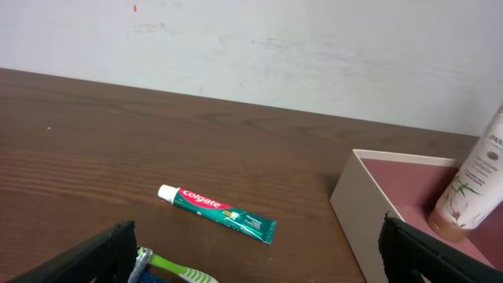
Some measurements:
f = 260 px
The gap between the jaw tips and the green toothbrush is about 7.5 inches.
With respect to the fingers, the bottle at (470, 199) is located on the right.
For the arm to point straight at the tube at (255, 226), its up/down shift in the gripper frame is 5.8 inches down.
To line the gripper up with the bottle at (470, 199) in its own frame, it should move 10.2 inches to the right and 4.8 inches down.
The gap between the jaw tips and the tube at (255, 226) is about 8.3 inches.
